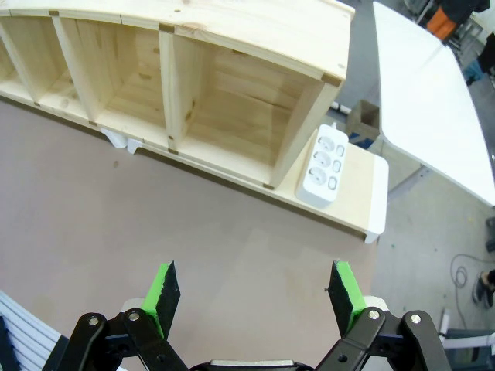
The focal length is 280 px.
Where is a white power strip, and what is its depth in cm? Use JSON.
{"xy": [324, 164], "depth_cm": 52.9}
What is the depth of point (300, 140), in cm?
37.6
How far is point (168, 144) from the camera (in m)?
0.499
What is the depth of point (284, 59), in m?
0.270
